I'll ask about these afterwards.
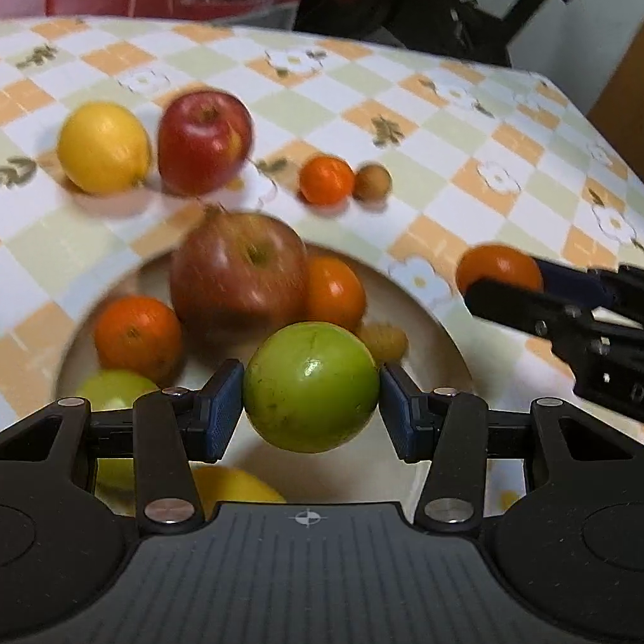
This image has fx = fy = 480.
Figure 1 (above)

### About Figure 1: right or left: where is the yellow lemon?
left

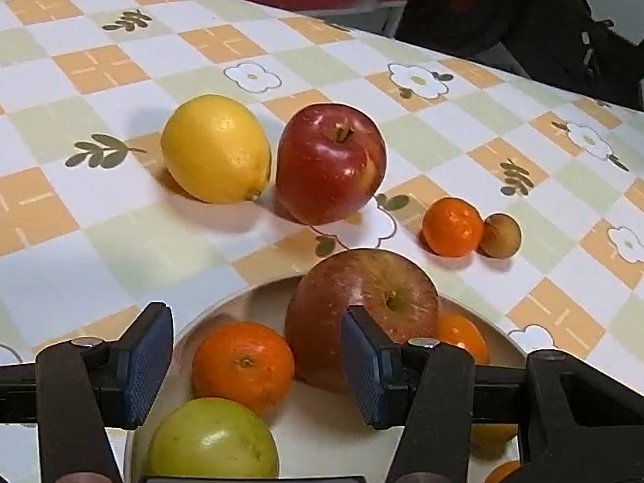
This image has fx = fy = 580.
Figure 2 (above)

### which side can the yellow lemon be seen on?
left

